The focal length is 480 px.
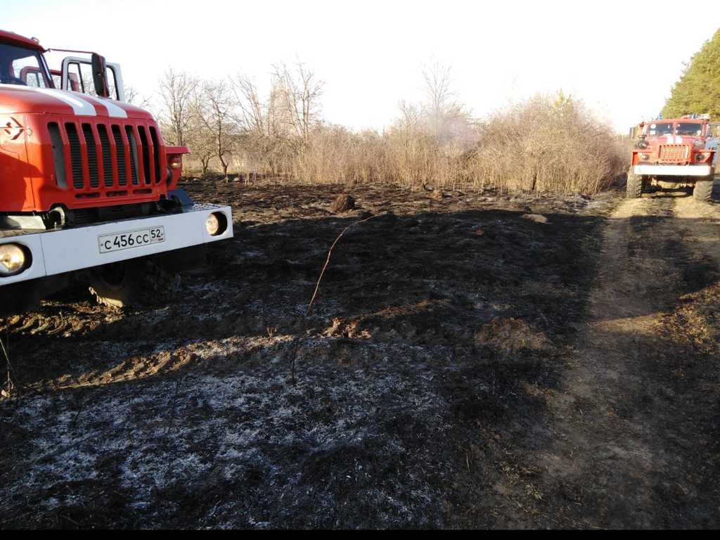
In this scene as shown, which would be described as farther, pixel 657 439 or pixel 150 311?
pixel 150 311

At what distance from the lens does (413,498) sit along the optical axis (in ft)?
7.96

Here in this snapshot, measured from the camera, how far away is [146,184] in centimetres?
451

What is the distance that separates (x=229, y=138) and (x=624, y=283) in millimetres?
21592

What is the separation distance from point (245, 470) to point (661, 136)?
16.5 metres

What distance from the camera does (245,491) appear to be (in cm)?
246

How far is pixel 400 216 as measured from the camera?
11.1 meters

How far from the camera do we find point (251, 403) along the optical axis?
3.31 meters

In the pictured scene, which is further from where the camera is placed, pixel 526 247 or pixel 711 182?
pixel 711 182

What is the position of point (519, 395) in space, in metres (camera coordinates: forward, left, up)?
(3.46, -1.16, -0.91)

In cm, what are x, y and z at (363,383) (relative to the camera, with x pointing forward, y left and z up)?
(358, -2, -85)

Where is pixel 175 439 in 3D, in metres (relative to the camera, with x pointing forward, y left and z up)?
(2.89, 1.12, -1.03)

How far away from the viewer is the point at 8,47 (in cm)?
477

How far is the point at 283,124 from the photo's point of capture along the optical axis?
26.2 meters

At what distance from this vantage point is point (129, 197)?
14.2ft

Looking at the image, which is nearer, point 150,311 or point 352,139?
point 150,311

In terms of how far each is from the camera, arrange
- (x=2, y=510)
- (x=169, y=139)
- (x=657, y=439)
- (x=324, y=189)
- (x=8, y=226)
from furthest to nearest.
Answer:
1. (x=169, y=139)
2. (x=324, y=189)
3. (x=8, y=226)
4. (x=657, y=439)
5. (x=2, y=510)

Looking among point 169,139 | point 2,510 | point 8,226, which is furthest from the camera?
point 169,139

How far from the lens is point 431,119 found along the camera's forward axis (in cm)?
2272

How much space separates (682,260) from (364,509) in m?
7.04

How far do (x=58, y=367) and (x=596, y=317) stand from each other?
513cm

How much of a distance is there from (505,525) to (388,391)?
1341mm

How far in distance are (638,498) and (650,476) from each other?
9.2 inches
